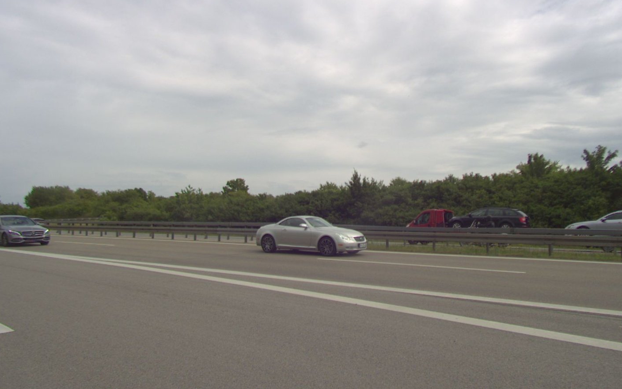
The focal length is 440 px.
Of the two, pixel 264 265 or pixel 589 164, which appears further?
pixel 589 164

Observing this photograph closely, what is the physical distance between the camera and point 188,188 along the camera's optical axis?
262 feet

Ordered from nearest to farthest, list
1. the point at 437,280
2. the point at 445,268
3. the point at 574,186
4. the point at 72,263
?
the point at 437,280, the point at 445,268, the point at 72,263, the point at 574,186

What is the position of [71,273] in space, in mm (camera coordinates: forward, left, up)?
(10955, 5918, -1913)

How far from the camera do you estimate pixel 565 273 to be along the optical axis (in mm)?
10237

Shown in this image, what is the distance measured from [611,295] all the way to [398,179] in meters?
52.6

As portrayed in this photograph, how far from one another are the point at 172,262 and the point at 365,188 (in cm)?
2971

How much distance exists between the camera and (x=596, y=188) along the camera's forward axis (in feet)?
102

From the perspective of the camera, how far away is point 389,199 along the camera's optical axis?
39.2 metres

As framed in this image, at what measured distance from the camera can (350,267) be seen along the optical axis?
12.0 meters

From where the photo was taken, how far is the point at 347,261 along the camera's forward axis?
43.5 ft

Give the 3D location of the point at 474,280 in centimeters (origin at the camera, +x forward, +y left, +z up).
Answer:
(918, -344, -176)

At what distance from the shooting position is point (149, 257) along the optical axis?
1518 centimetres

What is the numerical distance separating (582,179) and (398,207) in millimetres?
14590

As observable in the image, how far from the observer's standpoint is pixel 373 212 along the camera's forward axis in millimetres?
39924

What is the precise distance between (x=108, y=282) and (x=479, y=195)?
31885mm

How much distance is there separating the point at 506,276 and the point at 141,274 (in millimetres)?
8527

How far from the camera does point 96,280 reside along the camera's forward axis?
32.5 ft

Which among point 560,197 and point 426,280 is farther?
point 560,197

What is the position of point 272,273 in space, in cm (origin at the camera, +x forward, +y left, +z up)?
(1045, 91, -183)

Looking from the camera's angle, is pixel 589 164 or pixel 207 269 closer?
pixel 207 269

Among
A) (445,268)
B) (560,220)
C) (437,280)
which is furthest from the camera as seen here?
(560,220)

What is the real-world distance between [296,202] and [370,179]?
8966mm
